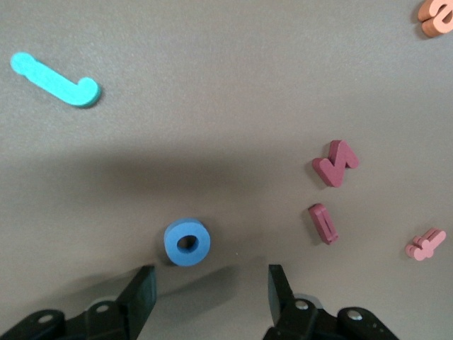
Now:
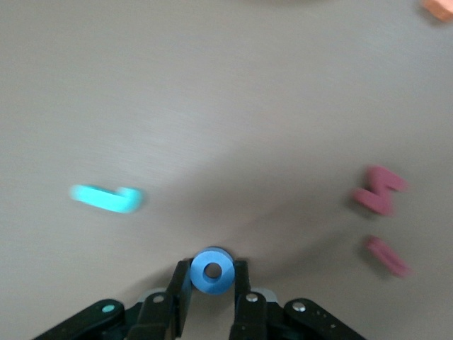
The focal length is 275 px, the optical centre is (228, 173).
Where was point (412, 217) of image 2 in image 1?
[351, 197]
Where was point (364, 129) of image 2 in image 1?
[341, 107]
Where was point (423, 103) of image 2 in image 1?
[390, 101]
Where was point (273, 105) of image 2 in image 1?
[273, 50]
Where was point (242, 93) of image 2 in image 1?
[247, 25]
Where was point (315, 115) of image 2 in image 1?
[306, 77]
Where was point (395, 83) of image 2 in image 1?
[376, 75]
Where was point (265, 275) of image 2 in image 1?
[216, 218]
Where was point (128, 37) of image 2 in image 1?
out of view
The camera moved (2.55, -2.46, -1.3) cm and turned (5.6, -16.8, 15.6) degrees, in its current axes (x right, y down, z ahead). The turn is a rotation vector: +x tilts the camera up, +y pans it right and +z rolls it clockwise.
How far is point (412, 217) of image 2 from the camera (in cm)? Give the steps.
Same point in image 1: (351, 197)
Lens distortion: small
Without the rotation = (351, 197) rotated by (-5.6, 16.8, -15.6) degrees = (474, 178)
Parallax in x = 474 - 412 = 62 px
Pixels from centre = 474 - 228 = 246 px
Depth = (focal length · move right - pixels from centre · move ahead) / parallax = (275 · 2.55 - 246 · (-1.3)) / 62 = (701.25 - (-319.8)) / 62 = 1021.05 / 62 = 16.5 cm
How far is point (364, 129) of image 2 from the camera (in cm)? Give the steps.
Same point in image 1: (341, 107)
Lens distortion: small
Without the rotation = (341, 107) rotated by (-5.6, 16.8, -15.6) degrees = (422, 82)
Parallax in x = 422 - 364 = 58 px
Pixels from centre = 422 - 228 = 194 px
Depth = (focal length · move right - pixels from centre · move ahead) / parallax = (275 · 2.55 - 194 · (-1.3)) / 58 = (701.25 - (-252.2)) / 58 = 953.45 / 58 = 16.4 cm
